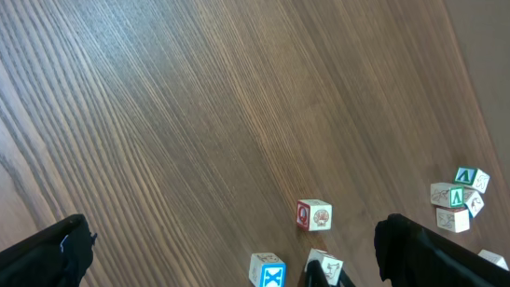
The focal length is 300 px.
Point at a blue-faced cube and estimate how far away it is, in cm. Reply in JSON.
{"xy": [268, 271], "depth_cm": 32.9}
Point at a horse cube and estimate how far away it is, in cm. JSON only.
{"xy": [315, 211], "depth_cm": 35.1}
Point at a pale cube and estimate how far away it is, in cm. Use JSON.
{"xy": [452, 217], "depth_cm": 43.9}
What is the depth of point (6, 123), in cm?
27.4
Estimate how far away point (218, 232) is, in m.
0.341
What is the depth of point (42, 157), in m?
0.283
